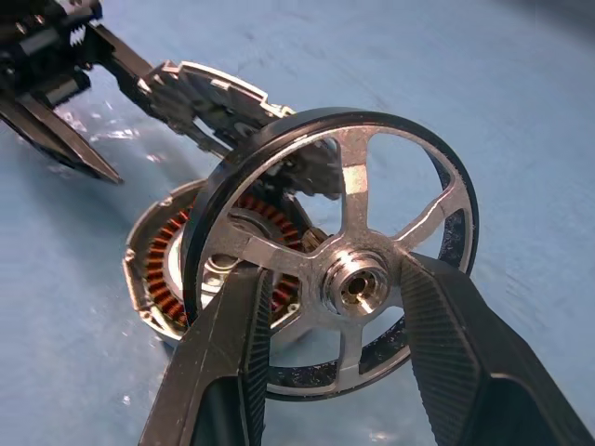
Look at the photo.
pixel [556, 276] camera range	9.0in
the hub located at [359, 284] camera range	3.8in
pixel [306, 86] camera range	12.4in
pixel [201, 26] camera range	14.2in
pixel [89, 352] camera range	7.3in
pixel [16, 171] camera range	9.3in
